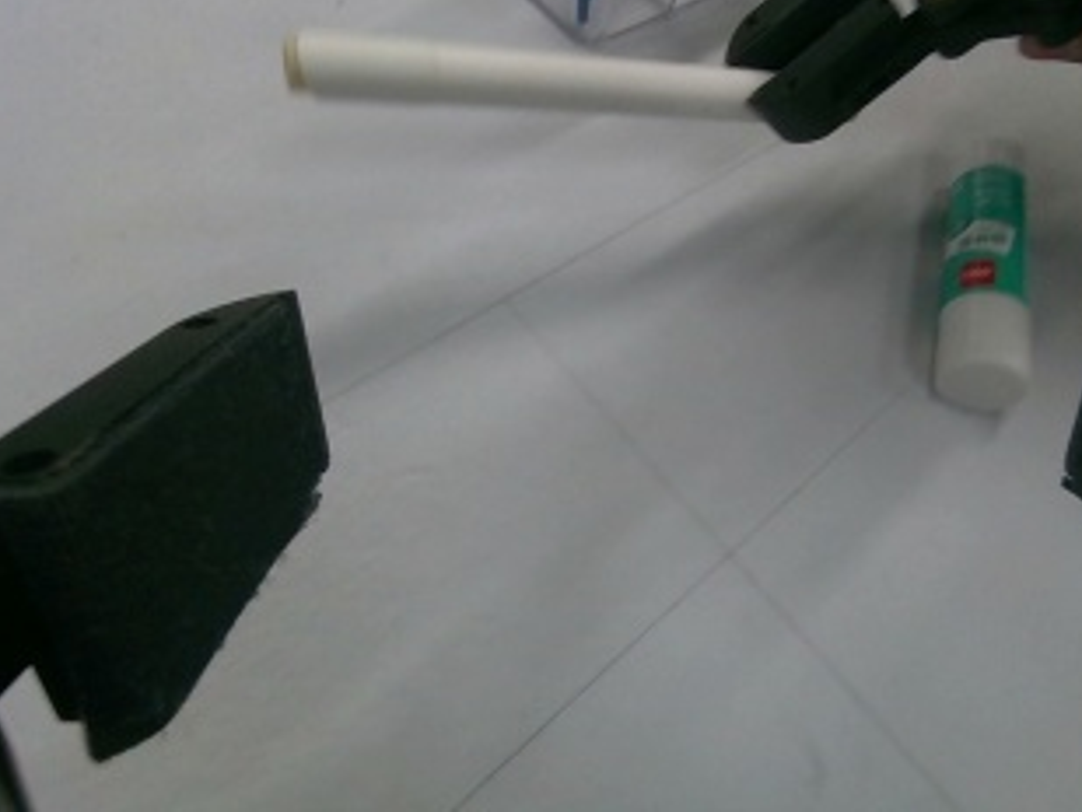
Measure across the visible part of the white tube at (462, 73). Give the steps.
True size ≈ 10.9 cm
Endpoints: (284, 61), (752, 93)
Size in pixels = sqrt((752 - 284)^2 + (93 - 61)^2) = 469 px
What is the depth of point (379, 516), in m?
0.177
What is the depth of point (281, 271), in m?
0.200
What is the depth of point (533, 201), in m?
0.231
